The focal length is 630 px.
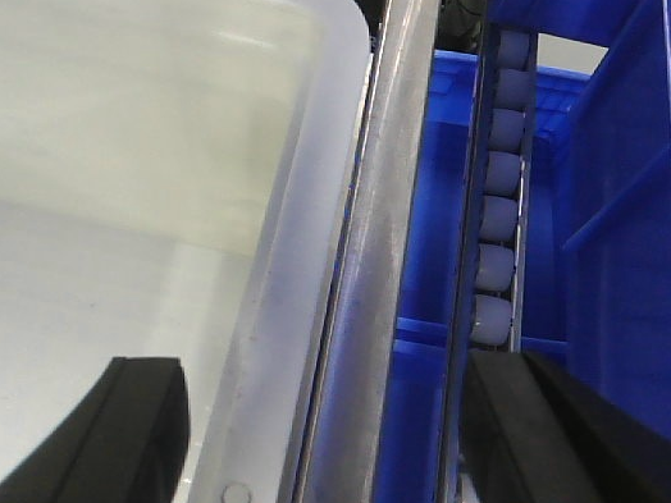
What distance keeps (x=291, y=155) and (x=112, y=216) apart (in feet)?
0.67

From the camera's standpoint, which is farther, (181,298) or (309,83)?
(181,298)

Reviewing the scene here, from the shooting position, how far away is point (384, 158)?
0.41m

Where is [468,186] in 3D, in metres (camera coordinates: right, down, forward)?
(0.094, -0.047, 0.453)

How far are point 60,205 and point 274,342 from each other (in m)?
0.24

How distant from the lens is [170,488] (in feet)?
0.35

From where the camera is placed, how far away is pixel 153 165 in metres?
0.29

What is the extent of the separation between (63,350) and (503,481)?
30.2 cm

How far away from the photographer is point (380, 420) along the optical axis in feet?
1.10

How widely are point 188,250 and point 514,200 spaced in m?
0.23

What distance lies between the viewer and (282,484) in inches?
6.07

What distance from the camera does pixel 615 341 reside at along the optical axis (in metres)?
0.30

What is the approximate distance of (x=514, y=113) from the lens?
468 millimetres

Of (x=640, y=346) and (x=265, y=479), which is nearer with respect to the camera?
(x=265, y=479)

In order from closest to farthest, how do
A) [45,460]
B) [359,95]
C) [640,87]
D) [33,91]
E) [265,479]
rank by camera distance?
[45,460]
[265,479]
[359,95]
[33,91]
[640,87]

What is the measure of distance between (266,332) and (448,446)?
236 millimetres

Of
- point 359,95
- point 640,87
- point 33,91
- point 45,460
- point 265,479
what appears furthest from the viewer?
point 640,87

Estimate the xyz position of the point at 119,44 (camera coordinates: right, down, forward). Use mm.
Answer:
(-77, -74, 226)

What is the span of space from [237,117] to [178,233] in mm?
132

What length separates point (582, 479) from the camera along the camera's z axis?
8.7 centimetres

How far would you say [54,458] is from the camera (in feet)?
0.27

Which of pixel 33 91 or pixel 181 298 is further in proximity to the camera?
pixel 181 298

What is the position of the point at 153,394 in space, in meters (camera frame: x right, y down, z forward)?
(-0.027, 0.021, 0.095)
